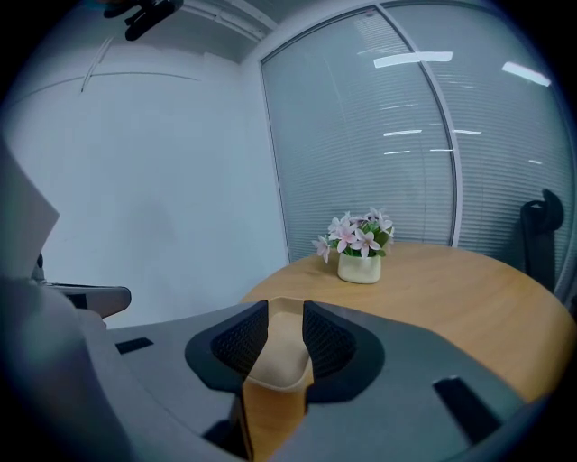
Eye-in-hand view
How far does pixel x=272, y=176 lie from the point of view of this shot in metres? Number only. 0.952
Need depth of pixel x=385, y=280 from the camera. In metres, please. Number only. 0.328
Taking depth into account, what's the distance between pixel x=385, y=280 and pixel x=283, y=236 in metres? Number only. 0.787
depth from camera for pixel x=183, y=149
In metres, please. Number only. 0.639
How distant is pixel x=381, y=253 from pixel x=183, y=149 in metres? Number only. 1.091
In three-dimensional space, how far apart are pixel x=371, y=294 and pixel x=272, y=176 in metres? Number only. 0.925
